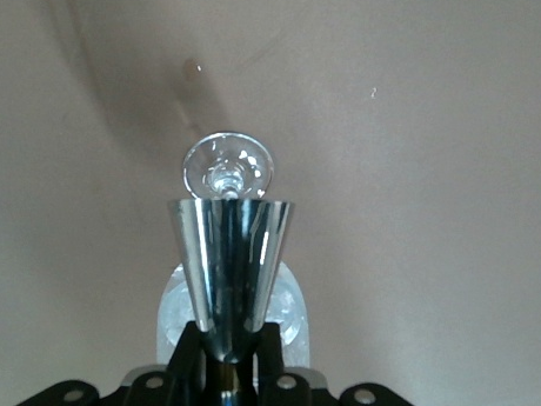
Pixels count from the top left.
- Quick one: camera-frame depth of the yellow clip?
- This image doesn't seem to have a yellow clip in it.
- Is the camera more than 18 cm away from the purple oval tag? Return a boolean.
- I can't tell, because I don't see any purple oval tag.
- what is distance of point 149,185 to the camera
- 35.0 cm
